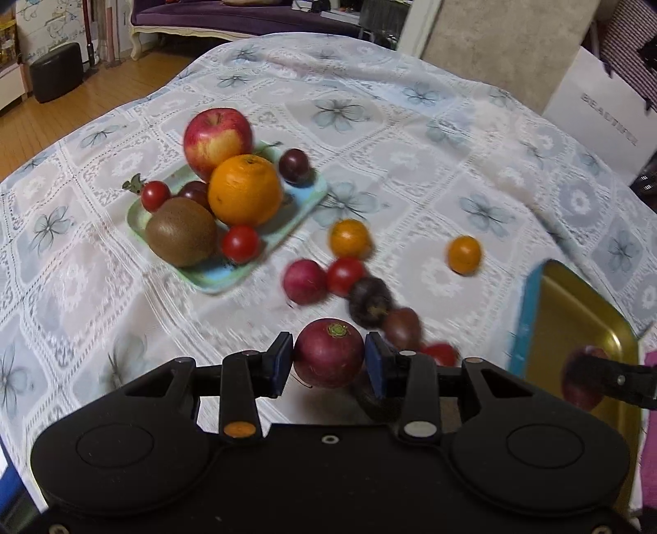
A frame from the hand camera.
Question: How far does the camera sit from the dark fruit at (370, 302)? A rough figure will do.
Answer: 232 mm

Question: Where along the depth axis is the red tomato at (346, 275), counting from the camera? A rough figure will do.
Answer: 245 mm

Question: Calculate the distance from the kiwi at (181, 232) to the dark red round radish at (329, 352). A rough figure will do.
Answer: 156 mm

Question: what is distance of the pink radish at (305, 281) to the camera
A rough figure will do.
Answer: 233 mm

Question: which one is more distant the kiwi at (181, 232) or the apple at (217, 136)
Answer: The apple

Question: Compare the depth of the gold tray at (571, 312) and the pale green tray at (230, 271); which is closer to the camera?
Answer: The pale green tray

Question: Depth estimate for the dark red round radish at (329, 352), please. A rough figure will do.
Answer: 139 mm

